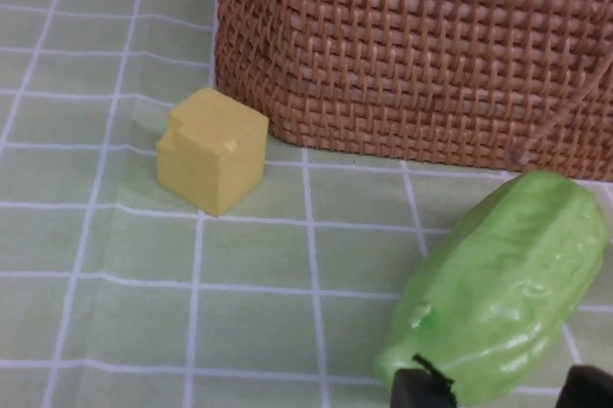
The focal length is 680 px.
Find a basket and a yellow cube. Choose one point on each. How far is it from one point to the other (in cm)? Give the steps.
Basket: pixel (500, 67), depth ≈ 29.0 cm
Yellow cube: pixel (211, 146), depth ≈ 27.3 cm
Difference in the image plane ≈ 12.7 cm
Depth difference = 29.0 − 27.3 = 1.7 cm
Distance = √(difference in the image plane² + depth difference²) = √(12.7² + 1.7²) = 12.8 cm
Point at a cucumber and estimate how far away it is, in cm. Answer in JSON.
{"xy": [493, 293], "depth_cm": 21.8}
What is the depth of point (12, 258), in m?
0.272
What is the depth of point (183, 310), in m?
0.259
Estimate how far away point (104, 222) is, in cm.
28.8
